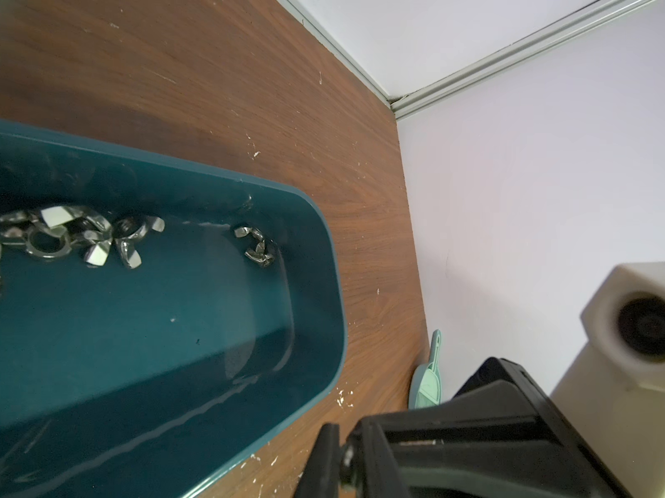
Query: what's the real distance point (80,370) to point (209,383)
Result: 7.9 cm.
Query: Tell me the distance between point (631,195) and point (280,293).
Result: 63.7 cm.
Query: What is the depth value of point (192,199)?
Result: 20.4 cm.
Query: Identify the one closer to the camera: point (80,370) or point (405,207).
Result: Point (80,370).
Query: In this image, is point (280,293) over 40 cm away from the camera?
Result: No.
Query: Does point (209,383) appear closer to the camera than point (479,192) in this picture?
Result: Yes.
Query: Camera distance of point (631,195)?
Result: 48.1 cm.
